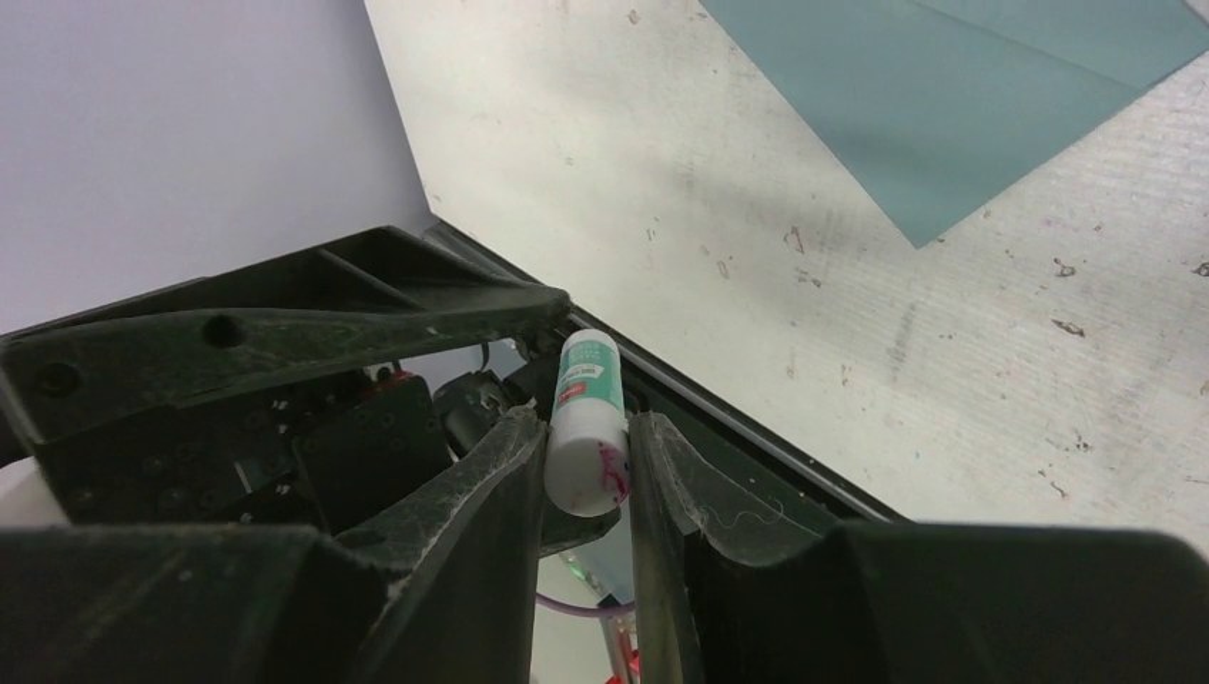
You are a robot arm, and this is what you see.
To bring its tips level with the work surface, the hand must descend 0.18 m.
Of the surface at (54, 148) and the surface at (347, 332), the surface at (54, 148) is higher.
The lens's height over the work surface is 0.24 m.
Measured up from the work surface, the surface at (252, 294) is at 0.23 m.
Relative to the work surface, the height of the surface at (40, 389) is 0.27 m.
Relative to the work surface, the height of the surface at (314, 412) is 0.23 m.
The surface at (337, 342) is 0.22 m above the work surface.
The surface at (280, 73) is 0.09 m above the work surface.
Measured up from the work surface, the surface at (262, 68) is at 0.10 m.
